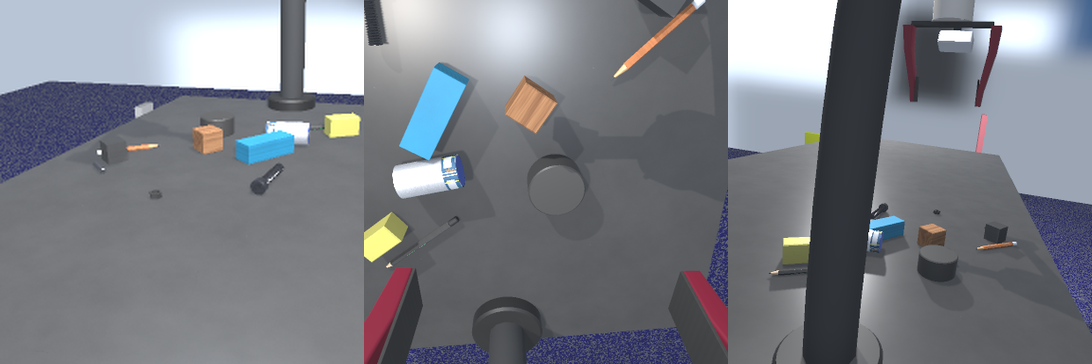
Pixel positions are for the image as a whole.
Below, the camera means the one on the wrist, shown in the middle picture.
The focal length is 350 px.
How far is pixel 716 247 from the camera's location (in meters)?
1.63

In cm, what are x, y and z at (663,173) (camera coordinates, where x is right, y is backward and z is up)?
(12.2, -37.8, 0.9)

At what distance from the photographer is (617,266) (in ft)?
1.42

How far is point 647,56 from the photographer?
0.32m

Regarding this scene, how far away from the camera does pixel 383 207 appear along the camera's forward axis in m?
0.36

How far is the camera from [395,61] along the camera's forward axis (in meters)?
0.30

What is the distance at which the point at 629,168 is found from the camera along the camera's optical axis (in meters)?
0.37

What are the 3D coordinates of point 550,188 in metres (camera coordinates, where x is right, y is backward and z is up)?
(0.004, -0.340, -0.006)

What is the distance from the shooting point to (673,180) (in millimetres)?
384

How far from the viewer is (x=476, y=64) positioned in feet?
1.01

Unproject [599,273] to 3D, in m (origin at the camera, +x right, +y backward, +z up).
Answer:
(0.065, -0.434, -0.111)

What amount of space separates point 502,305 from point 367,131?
25.2 centimetres

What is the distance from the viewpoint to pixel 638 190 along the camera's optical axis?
15.15 inches
